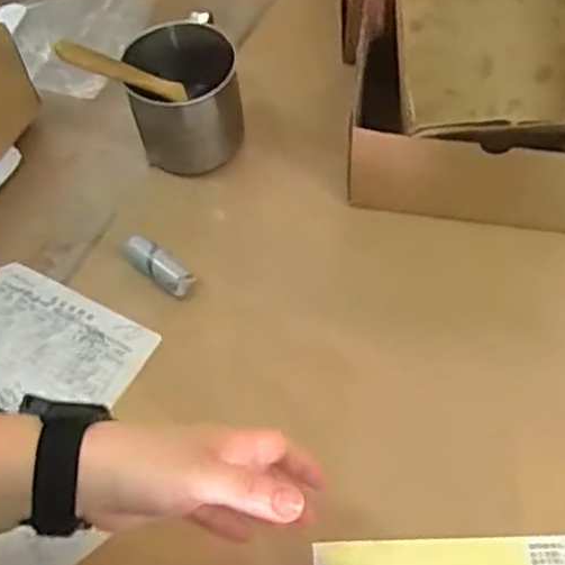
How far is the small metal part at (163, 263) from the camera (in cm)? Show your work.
Opposite edges: (126, 240), (191, 291)
Physical size ≈ 6.2 cm
Size in pixels = √((191 - 126)² + (291 - 240)²) = 83 px
Focal length ≈ 790 px
Distance from the camera = focal length × physical size / size in pixels = 790 × 6.2 / 83 = 59.0 cm
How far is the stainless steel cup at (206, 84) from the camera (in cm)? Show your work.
Opposite edges: (187, 20), (187, 178)
Physical size ≈ 12.8 cm
Size in pixels = 178 - 20 = 158 px
Distance from the camera = focal length × physical size / size in pixels = 790 × 12.8 / 158 = 64.0 cm
